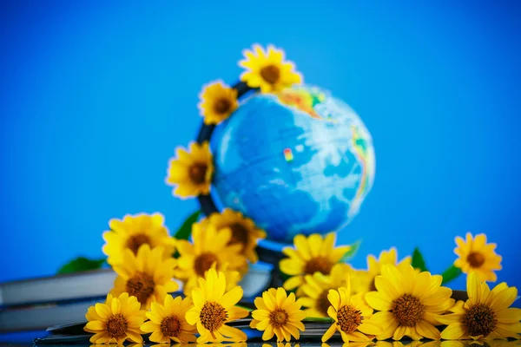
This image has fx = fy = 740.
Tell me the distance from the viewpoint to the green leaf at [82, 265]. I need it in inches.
Somewhere near 29.6 in.

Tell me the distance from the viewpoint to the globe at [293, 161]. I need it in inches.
Somewhere near 27.2 in.

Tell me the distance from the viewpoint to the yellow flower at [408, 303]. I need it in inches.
Somewhere near 20.6 in.

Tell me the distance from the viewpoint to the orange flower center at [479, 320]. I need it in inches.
Somewhere near 20.2 in.

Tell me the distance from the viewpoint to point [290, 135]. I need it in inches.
Somewhere near 27.4 in.

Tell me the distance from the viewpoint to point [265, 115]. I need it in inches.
Somewhere near 28.0 in.

